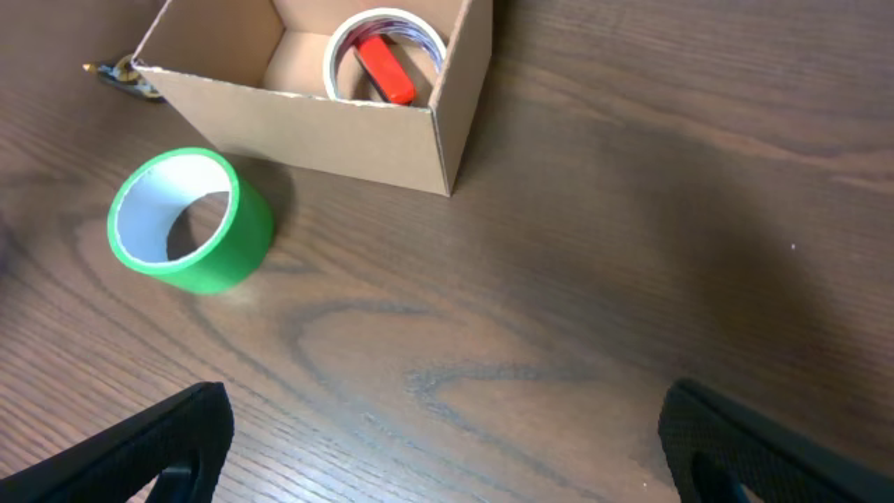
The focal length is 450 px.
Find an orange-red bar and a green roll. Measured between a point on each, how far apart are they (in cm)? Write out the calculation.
Orange-red bar: pixel (393, 83), depth: about 31.8 cm
Green roll: pixel (187, 173), depth: about 31.9 cm
Gap across the image: about 15.9 cm
Depth gap = 31.9 - 31.8 = 0.1 cm
Total distance = sqrt(gap across the image^2 + depth gap^2) = sqrt(15.9^2 + 0.1^2) = 15.9 cm
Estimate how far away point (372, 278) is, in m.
0.308
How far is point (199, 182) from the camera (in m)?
0.329
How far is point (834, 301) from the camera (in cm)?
27.4
